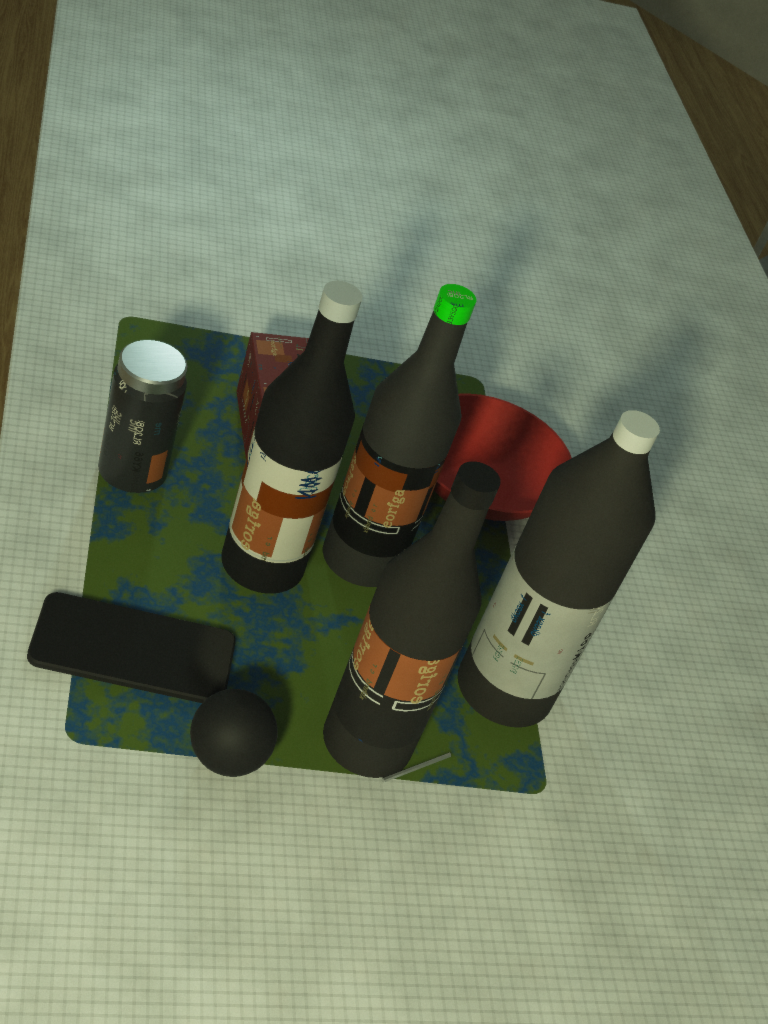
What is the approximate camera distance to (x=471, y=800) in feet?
3.748

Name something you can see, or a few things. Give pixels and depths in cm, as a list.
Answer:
- bottle (412, 635): 101.5 cm

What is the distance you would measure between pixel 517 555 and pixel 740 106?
3.599m

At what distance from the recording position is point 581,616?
1112mm

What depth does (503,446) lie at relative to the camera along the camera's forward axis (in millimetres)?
1450

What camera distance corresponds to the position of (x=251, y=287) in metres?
1.555

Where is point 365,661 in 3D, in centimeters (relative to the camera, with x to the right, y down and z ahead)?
(-1.4, 11.2, 106.0)

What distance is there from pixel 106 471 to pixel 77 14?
0.889m

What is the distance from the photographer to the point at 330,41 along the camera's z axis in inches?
79.58

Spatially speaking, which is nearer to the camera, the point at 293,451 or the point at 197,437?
the point at 293,451

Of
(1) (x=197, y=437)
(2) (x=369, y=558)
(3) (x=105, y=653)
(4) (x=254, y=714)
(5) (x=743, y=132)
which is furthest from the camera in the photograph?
(5) (x=743, y=132)

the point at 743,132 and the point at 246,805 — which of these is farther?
the point at 743,132

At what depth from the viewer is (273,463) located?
1.143m

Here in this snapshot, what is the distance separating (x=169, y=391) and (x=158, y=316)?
0.293 metres

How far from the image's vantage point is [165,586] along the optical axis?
47.94 inches

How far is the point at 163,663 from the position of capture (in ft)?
3.767

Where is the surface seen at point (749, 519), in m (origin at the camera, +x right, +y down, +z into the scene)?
(0.386, 0.008, 1.495)

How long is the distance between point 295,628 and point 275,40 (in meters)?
1.075
